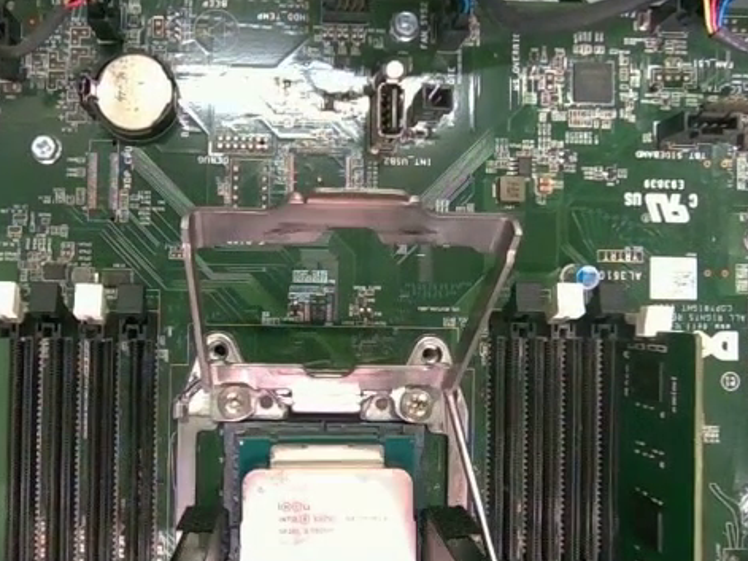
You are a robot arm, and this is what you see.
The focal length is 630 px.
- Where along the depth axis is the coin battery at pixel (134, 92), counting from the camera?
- 6.4 in.
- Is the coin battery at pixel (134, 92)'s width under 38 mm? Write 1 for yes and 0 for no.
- 1
